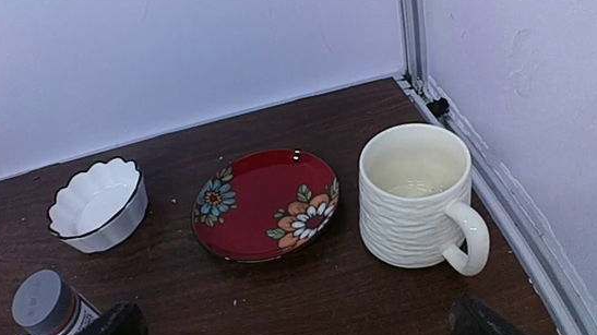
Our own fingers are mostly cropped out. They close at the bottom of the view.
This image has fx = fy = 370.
Question: State whether the cream mug at pixel (x=418, y=216) appears left or right of the gripper.
Answer: I'm going with right.

Question: What is the projected distance from the fingertips to the cream mug at pixel (x=418, y=216) along the approach direction?
Answer: Roughly 14.4 cm ahead of the tips.

